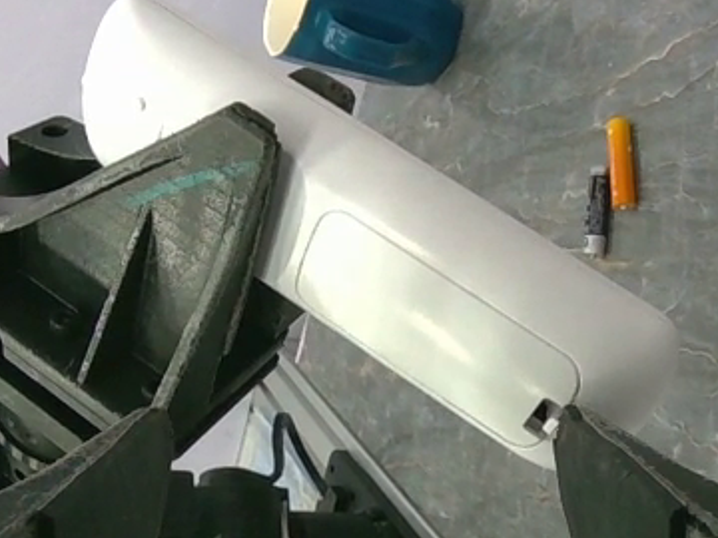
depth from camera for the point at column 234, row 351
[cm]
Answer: 20.4 centimeters.
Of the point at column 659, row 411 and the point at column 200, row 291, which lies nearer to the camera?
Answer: The point at column 200, row 291.
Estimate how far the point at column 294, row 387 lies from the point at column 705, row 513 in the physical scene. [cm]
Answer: 60.3 centimeters.
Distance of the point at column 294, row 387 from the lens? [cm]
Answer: 68.1 centimeters.
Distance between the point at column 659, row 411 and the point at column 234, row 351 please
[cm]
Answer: 19.8 centimeters.
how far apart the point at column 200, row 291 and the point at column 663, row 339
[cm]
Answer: 9.6 centimeters.
